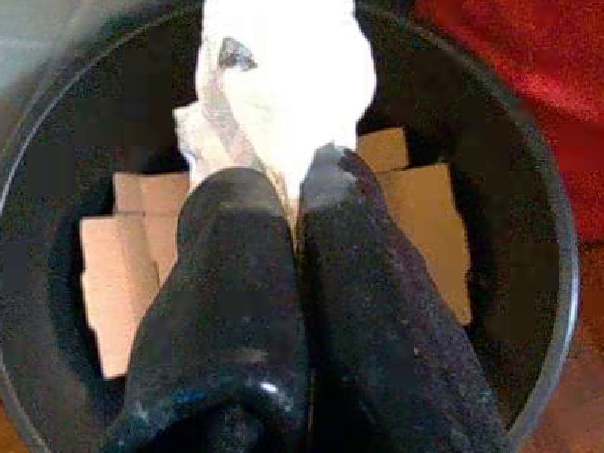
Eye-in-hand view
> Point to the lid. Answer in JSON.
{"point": null}
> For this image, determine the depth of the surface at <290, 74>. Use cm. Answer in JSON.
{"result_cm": 9.8}
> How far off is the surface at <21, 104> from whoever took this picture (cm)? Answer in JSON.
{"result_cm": 31.1}
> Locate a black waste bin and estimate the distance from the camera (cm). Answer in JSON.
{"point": [14, 207], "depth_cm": 28.6}
